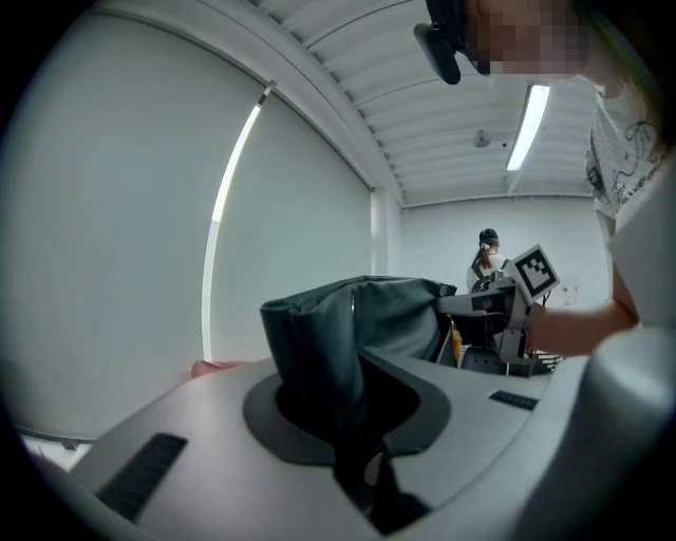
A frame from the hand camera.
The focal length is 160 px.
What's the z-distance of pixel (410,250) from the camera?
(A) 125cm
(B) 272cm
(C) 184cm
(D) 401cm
B

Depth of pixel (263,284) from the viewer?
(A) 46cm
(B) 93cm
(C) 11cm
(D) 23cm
B

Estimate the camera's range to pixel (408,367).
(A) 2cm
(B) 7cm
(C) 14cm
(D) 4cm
B

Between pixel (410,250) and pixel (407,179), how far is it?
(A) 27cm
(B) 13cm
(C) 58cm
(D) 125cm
D

